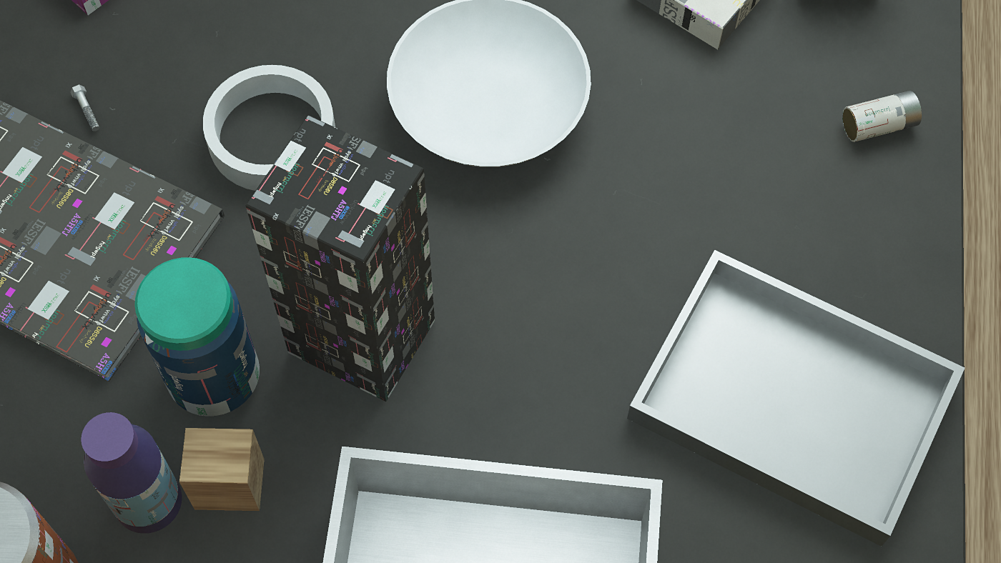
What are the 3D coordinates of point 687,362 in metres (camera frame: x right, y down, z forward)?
(0.126, 0.055, 1.026)

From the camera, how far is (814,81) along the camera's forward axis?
3.710ft

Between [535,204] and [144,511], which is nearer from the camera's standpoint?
[144,511]

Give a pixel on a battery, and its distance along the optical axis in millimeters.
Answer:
(881, 116), 1089 millimeters

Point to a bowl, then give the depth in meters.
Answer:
(488,81), 1.124 meters

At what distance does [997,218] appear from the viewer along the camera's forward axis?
2.161 meters

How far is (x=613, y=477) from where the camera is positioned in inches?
36.31

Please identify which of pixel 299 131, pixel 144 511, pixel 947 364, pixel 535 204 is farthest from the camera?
pixel 535 204

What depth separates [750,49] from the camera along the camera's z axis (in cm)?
114.3

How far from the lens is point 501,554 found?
3.170ft

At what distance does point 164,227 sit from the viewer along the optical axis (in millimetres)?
1059

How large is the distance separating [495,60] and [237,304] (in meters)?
0.310

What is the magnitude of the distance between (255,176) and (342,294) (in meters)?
0.212

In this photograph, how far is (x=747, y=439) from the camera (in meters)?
1.002

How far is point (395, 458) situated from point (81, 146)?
35.0 centimetres

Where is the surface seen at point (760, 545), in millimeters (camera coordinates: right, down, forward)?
(166, 169, 973)

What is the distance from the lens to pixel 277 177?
0.853m

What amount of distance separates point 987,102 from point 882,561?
56.45 inches
